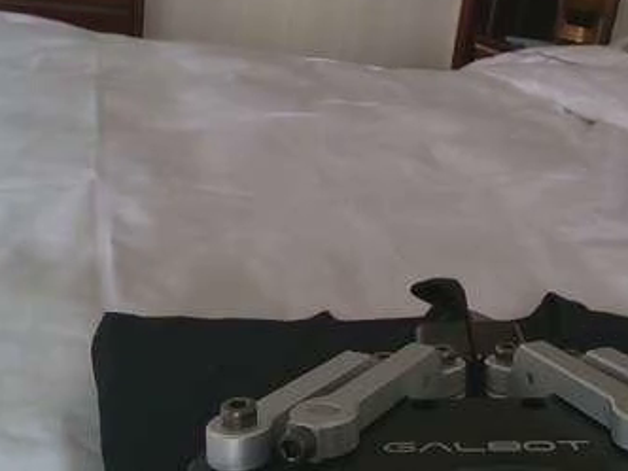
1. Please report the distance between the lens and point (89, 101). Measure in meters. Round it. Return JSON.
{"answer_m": 0.88}
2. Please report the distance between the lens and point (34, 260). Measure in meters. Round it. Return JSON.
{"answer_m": 0.52}
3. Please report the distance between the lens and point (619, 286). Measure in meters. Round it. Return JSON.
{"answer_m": 0.60}
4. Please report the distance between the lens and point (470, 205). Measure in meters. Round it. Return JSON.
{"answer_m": 0.72}
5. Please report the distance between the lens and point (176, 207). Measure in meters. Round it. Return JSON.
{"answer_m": 0.63}
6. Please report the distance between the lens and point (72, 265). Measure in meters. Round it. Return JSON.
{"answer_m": 0.51}
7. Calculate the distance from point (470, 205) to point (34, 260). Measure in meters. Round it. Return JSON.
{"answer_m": 0.39}
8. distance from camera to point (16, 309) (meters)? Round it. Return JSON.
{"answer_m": 0.46}
